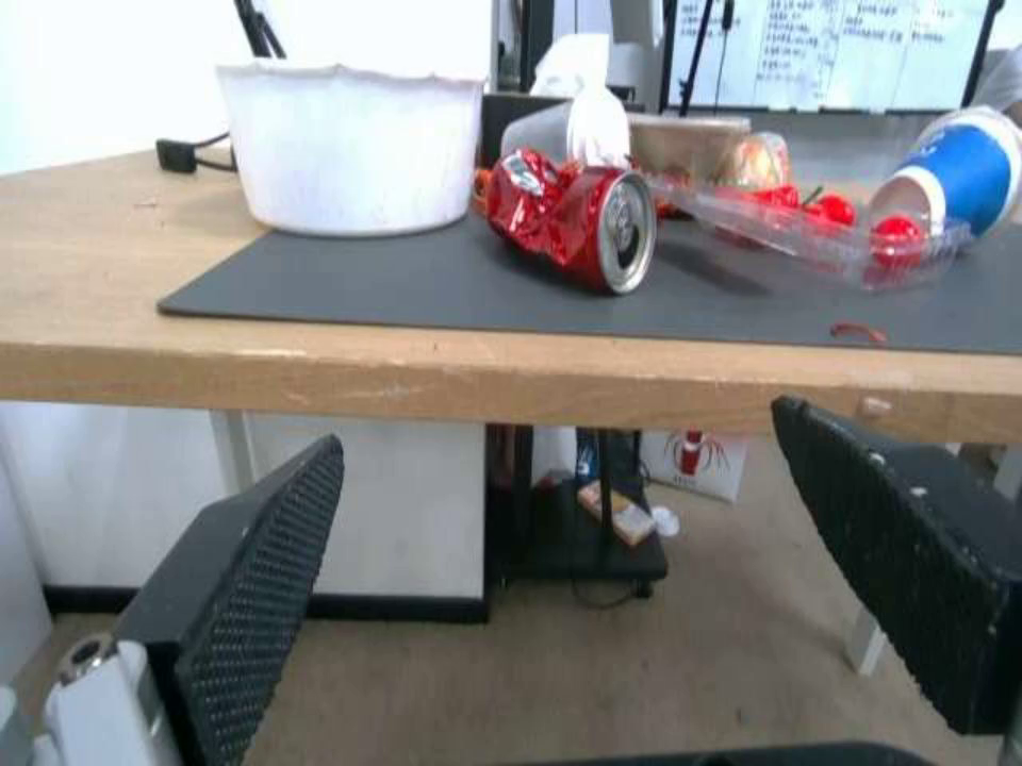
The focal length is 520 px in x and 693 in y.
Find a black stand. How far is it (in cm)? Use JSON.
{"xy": [541, 535], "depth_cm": 122.7}
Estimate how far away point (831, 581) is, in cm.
127.9
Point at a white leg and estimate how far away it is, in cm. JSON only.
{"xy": [229, 439], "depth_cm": 85.8}
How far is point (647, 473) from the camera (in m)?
1.537
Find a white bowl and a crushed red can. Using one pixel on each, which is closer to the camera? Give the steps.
White bowl: pixel (349, 152), depth ≈ 35.5 cm
Crushed red can: pixel (583, 219), depth ≈ 29.6 cm
Compare the depths: 29.6 < 35.5
Closer: crushed red can
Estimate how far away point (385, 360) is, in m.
0.230
